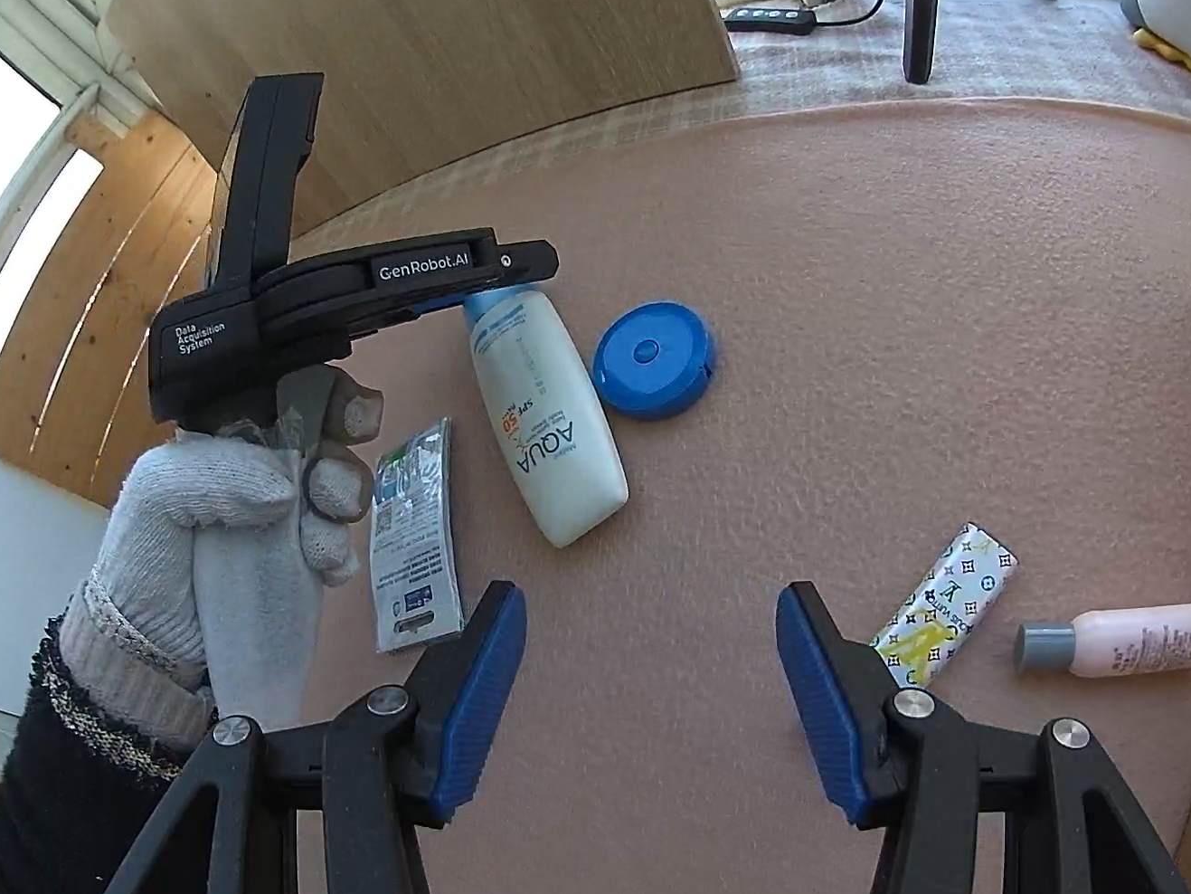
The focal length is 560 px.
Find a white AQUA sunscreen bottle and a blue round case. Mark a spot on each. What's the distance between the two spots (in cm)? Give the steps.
White AQUA sunscreen bottle: pixel (547, 419), depth ≈ 21.0 cm
Blue round case: pixel (653, 360), depth ≈ 21.5 cm
Offset in the image plane ≈ 4.6 cm
Depth offset = 21.5 − 21.0 = 0.5 cm
Distance = √(offset in the image plane² + depth offset²) = √(4.6² + 0.5²) = 4.6 cm
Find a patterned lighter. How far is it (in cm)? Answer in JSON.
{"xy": [949, 604], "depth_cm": 14.1}
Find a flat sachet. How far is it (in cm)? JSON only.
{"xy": [416, 537], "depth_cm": 23.8}
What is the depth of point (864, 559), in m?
0.167
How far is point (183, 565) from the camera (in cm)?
12.8
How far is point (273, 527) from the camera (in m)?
0.153
